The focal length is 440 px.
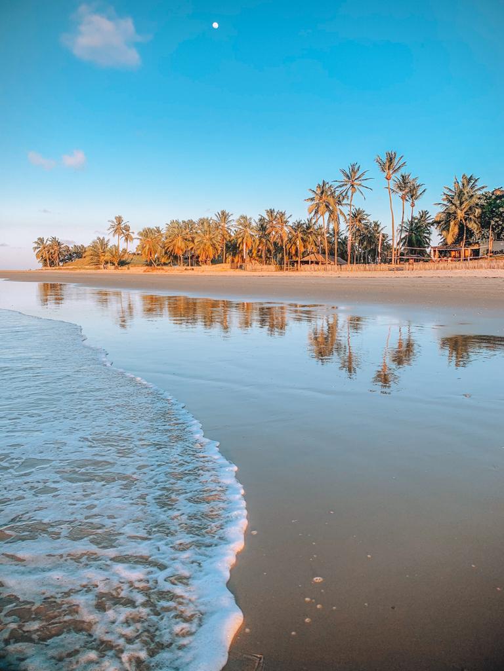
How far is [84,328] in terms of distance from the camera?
11.2 meters

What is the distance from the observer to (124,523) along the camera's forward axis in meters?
2.49

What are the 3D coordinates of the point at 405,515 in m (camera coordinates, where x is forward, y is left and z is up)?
(2.54, -0.88, -1.04)

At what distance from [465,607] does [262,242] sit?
7739cm

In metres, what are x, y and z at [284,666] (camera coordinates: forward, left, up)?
(1.58, -0.12, -1.19)

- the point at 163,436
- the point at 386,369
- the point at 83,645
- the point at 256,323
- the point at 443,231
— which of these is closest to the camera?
the point at 83,645

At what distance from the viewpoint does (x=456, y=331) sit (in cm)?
999

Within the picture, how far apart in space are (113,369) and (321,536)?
484 centimetres

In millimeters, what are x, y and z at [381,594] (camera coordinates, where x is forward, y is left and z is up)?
(1937, -570, -1138)

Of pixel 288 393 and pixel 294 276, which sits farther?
pixel 294 276

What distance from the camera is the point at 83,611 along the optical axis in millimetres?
1873

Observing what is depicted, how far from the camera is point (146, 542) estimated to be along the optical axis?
232 cm

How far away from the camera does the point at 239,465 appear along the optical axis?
10.7ft

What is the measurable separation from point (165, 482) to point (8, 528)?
36.8 inches

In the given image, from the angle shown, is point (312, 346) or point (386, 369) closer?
point (386, 369)

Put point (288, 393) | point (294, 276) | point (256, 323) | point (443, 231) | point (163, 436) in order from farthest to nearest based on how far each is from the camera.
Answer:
point (443, 231)
point (294, 276)
point (256, 323)
point (288, 393)
point (163, 436)

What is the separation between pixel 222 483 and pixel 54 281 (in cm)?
5362

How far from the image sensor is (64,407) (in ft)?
15.2

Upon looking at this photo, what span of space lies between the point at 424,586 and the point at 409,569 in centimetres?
12

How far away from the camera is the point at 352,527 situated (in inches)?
95.7

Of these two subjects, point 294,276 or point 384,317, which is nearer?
point 384,317

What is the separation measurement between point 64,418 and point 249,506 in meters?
2.42

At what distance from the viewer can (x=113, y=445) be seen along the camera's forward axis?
361 centimetres
